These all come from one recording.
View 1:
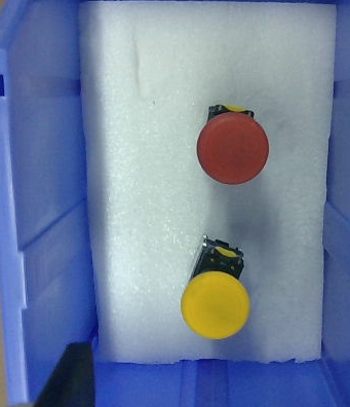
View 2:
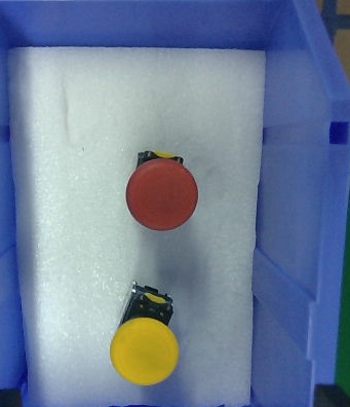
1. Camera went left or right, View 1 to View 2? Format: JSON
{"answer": "right"}
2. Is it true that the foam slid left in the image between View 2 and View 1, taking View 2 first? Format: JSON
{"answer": "no"}
